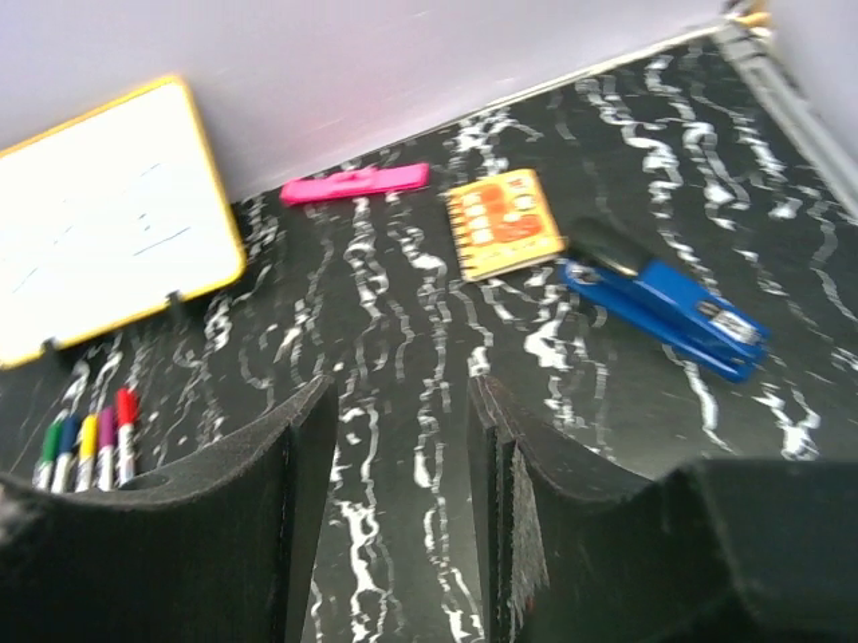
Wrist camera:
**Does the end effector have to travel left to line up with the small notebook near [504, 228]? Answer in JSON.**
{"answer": false}

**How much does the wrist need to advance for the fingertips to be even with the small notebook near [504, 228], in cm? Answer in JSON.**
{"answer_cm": 27.1}

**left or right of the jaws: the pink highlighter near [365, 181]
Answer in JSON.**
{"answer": "left"}

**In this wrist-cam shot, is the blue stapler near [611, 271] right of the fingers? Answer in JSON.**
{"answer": true}

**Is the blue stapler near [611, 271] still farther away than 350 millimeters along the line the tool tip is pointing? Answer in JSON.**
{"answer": false}

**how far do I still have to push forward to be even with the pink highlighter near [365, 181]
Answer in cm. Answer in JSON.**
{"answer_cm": 37.9}

